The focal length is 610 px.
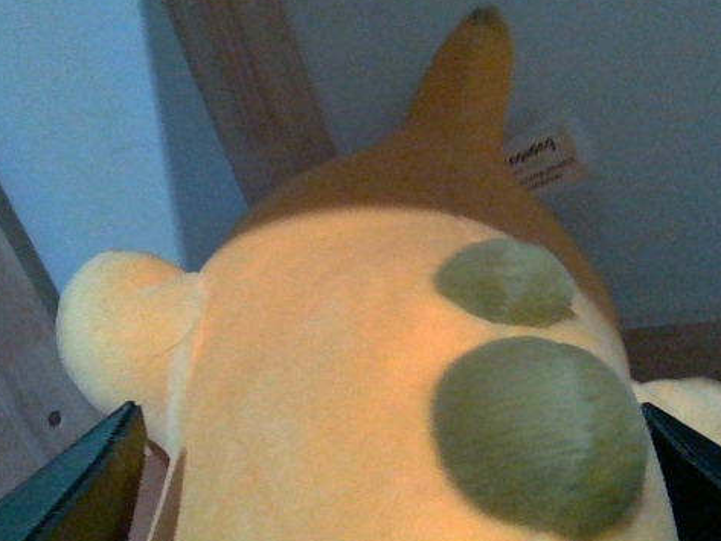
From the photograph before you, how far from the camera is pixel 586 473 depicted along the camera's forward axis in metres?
0.062

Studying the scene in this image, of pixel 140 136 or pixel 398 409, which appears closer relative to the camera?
pixel 398 409

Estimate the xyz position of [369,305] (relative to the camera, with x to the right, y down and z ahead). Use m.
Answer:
(0.001, 0.005, 0.089)

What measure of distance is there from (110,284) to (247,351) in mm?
52

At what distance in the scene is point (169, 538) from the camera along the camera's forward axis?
9.1cm

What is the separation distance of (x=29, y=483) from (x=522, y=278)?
7.0 centimetres

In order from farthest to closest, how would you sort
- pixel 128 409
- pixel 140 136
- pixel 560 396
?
pixel 140 136 → pixel 128 409 → pixel 560 396

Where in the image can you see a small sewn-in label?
(541, 157)

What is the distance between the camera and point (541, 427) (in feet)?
0.209

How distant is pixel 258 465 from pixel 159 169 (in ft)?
1.174

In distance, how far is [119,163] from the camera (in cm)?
41.2

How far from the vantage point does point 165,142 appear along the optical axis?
1.290ft

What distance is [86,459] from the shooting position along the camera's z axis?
83 millimetres

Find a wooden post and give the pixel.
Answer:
(249,48)

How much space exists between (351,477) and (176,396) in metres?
0.053

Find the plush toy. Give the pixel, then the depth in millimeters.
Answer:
(426, 450), 69 millimeters

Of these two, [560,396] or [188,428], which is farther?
[188,428]

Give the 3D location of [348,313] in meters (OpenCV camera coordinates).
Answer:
(-0.002, 0.006, 0.091)

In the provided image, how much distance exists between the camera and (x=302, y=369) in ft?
0.286

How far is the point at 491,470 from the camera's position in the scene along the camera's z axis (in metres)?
0.065
